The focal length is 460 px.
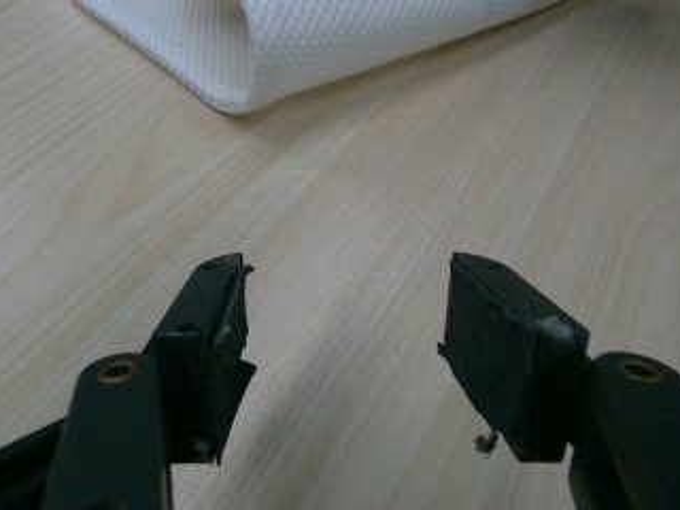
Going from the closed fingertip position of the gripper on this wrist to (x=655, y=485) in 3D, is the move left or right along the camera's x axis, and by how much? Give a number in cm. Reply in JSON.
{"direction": "right", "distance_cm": 3.1}

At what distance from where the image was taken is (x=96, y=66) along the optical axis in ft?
0.73

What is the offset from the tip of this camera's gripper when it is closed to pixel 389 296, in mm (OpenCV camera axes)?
(14, 7, 44)

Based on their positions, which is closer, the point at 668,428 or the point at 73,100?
the point at 668,428

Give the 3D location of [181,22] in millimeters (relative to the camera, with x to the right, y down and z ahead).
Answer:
(-86, -126, 244)

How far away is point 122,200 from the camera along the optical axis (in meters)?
0.17

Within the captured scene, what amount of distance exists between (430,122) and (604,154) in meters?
0.08

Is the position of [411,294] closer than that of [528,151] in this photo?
Yes

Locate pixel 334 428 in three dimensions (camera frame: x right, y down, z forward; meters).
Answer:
(-0.002, 0.050, 0.133)

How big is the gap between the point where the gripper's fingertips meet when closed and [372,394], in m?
0.04

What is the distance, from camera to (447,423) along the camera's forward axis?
0.14 meters

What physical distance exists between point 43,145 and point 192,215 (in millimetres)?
80

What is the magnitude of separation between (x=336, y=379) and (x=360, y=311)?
0.96 inches

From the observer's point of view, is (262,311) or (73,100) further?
(73,100)

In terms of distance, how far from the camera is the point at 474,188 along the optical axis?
0.619 ft

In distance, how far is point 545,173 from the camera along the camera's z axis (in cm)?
19.9

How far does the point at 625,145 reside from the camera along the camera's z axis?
214 mm

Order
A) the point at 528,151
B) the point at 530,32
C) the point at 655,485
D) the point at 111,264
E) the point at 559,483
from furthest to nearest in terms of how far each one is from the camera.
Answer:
1. the point at 530,32
2. the point at 528,151
3. the point at 111,264
4. the point at 559,483
5. the point at 655,485

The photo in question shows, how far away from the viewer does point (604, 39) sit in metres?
0.26

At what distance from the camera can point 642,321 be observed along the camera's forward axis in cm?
16.2

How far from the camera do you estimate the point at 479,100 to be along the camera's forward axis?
0.723ft

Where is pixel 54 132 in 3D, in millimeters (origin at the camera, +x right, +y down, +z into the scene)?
(-126, -54, 194)

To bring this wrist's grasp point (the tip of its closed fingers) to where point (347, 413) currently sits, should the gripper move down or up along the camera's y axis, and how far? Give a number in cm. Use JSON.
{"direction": "down", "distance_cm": 3.9}

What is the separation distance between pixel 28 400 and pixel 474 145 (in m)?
0.19

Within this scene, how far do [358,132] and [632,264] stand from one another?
0.385 ft

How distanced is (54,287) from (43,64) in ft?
0.45

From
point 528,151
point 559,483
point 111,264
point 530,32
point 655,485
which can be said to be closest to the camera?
point 655,485
